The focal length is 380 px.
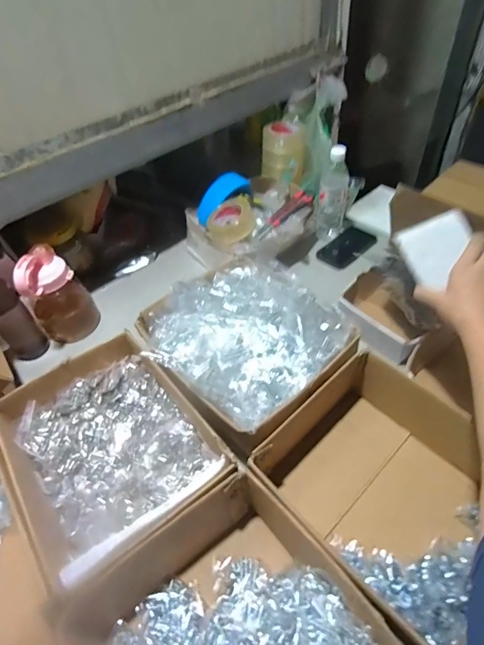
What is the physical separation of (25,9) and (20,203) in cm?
28.9

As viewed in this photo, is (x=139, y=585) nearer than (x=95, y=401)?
Yes

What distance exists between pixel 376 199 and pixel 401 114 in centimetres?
55.3

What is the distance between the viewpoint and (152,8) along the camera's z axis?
28.13 inches

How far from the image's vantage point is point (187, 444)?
609 mm

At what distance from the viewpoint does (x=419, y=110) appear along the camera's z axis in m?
1.776

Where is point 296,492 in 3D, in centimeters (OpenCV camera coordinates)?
(8.2, 25.6, 57.5)

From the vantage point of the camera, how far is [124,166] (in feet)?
2.615

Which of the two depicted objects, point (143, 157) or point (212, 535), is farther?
point (143, 157)

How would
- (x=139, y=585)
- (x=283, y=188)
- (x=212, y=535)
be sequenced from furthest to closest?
1. (x=283, y=188)
2. (x=212, y=535)
3. (x=139, y=585)

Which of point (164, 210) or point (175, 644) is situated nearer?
point (175, 644)

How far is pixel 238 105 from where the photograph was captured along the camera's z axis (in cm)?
89.9

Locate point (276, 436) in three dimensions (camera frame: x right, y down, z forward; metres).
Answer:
(0.047, 0.156, 0.524)

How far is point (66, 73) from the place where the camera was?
661 mm

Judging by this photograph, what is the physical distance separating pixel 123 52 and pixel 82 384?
620mm

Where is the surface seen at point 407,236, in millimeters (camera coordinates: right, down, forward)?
(256, -132, 590)

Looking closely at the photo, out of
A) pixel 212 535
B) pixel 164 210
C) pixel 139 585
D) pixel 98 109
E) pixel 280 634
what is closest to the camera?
pixel 280 634

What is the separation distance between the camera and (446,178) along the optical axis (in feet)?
3.396

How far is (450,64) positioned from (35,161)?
1935 mm

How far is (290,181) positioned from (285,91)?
217 millimetres

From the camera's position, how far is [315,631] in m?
0.427

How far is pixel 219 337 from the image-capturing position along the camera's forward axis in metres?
0.630

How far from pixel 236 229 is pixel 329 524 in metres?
0.624
